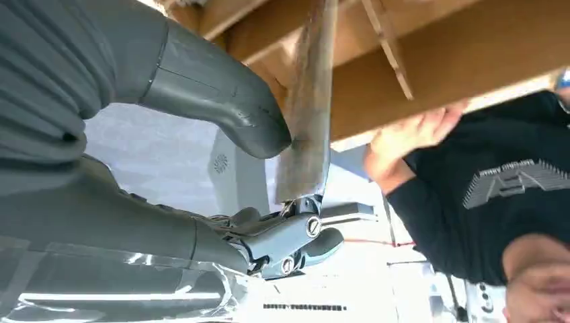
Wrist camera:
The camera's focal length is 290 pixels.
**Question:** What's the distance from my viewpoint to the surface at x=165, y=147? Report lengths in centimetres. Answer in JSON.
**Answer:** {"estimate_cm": 241.7}

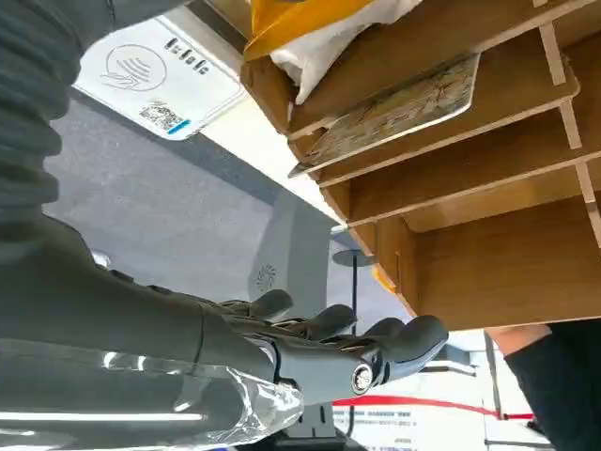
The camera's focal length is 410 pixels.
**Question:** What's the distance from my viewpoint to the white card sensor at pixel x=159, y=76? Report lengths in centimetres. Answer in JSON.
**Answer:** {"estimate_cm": 21.2}

